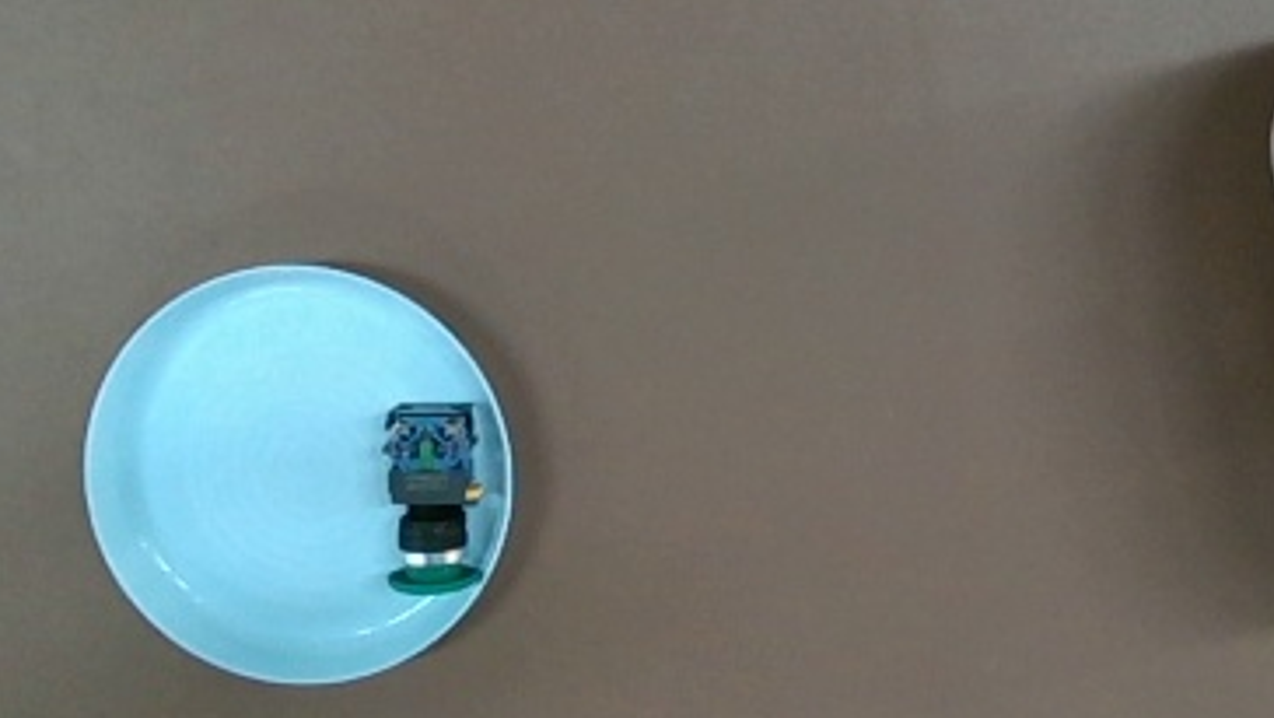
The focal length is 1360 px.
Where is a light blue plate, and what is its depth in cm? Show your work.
Position in the image: (239, 474)
Edges: (299, 267), (299, 681)
Span in pixels = 681 - 267 = 414 px
Real span ≈ 18.1 cm
Distance from the camera = focal length × real span / span in pixels = 1360 × 18.1 / 414 = 59.5 cm
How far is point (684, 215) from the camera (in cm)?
58.5
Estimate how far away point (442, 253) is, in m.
0.588
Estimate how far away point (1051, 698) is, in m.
0.606
